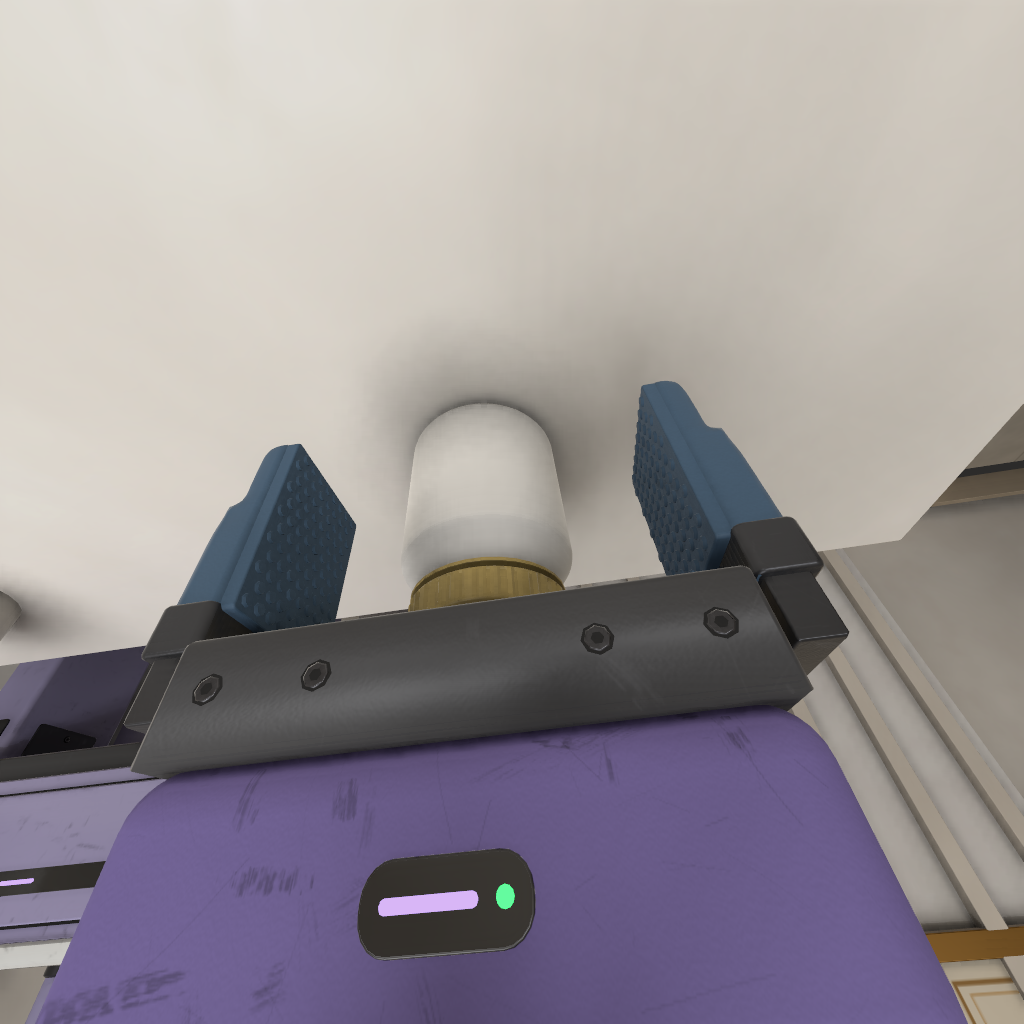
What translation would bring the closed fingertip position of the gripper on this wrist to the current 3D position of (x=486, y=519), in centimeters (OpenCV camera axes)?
(0.1, 1.7, 1.6)

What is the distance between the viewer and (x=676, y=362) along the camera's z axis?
18.6cm

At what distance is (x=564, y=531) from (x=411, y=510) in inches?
2.41

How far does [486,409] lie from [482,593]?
0.295 ft

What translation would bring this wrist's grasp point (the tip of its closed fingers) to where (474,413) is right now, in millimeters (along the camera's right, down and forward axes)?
(-7, -28, 55)

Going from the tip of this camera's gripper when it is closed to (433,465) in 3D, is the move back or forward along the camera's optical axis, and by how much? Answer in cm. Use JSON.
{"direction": "forward", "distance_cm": 4.2}

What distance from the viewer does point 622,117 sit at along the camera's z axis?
4.90 inches

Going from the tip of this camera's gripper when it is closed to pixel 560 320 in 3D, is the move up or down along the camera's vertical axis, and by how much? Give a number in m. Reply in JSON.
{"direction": "up", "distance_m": 0.062}

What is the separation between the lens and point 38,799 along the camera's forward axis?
38.0 centimetres

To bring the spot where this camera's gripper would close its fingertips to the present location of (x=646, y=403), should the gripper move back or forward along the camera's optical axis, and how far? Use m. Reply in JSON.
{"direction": "back", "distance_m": 0.020}

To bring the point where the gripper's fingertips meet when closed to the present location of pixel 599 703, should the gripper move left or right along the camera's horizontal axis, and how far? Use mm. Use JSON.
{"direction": "right", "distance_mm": 21}

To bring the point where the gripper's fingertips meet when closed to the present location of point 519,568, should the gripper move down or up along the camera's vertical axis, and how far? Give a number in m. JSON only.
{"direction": "down", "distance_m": 0.034}

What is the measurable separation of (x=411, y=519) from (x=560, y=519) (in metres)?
0.058

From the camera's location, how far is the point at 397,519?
25.1 cm

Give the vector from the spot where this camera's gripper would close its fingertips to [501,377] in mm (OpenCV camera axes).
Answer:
(5, -44, 55)

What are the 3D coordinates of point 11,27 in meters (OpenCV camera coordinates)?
(-0.124, -0.120, 0.104)

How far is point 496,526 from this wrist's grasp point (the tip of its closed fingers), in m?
0.026

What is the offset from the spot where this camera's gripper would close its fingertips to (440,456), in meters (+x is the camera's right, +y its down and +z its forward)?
(-0.019, -0.008, 0.043)

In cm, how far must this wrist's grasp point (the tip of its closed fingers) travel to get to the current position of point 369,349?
8.2

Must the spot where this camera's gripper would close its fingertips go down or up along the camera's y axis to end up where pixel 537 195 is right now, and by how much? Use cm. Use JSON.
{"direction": "up", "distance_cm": 8.8}
